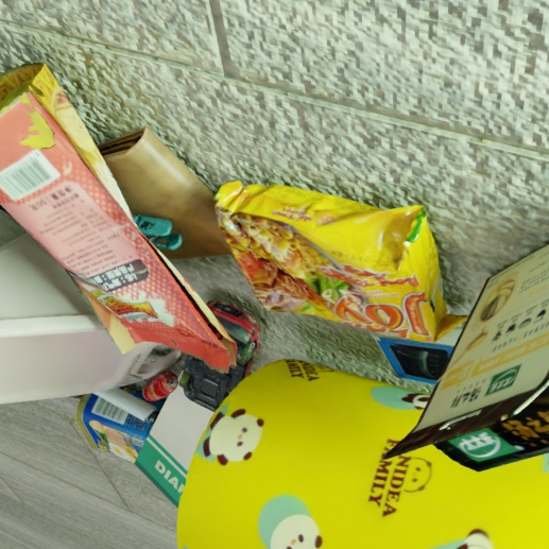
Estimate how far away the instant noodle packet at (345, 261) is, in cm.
55.3
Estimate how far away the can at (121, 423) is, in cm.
99.8
